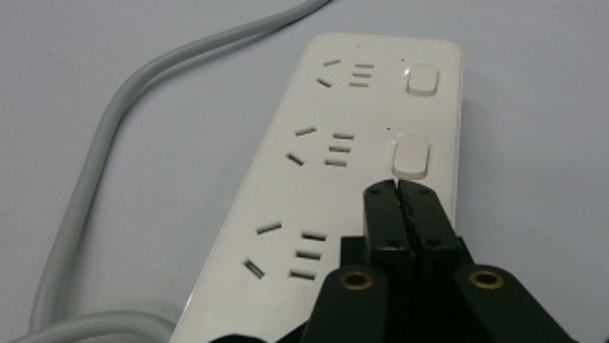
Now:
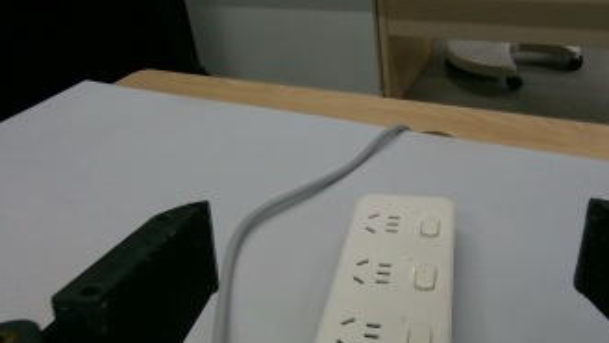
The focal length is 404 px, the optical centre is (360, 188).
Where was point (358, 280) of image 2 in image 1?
[294, 160]
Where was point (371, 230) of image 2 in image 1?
[324, 83]
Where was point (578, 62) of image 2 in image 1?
out of view
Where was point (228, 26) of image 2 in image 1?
out of view
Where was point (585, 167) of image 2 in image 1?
out of view
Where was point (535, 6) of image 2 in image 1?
out of view
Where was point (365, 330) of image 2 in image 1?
[298, 244]
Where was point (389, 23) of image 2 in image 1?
out of view
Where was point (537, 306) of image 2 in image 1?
[586, 212]
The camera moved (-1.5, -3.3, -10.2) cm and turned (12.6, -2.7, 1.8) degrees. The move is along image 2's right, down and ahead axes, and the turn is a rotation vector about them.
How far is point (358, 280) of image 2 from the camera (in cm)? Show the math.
Same point in image 1: (294, 160)
Lens distortion: small
Corrected for the turn = (294, 160) rotated by (-12.6, 2.7, -1.8) degrees = (314, 251)
Parallax in x = 314 - 358 = -44 px
Pixels from centre = 314 - 360 = -46 px
Depth = (focal length * move right - pixels from centre * move ahead) / parallax = (404 * (-1.5) - (-46) * (-10.2)) / (-44) = (-606 - 469.2) / (-44) = -1075.2 / (-44) = 24.4 cm
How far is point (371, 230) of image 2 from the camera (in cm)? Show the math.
Same point in image 1: (324, 83)
Lens distortion: small
Corrected for the turn = (324, 83) rotated by (-12.6, 2.7, -1.8) degrees = (342, 175)
Parallax in y = 175 - 230 = -55 px
Pixels from centre = 175 - 188 = -13 px
Depth = (focal length * move down - pixels from centre * move ahead) / parallax = (404 * (-3.3) - (-13) * (-10.2)) / (-55) = (-1333.2 - 132.6) / (-55) = -1465.8 / (-55) = 26.7 cm
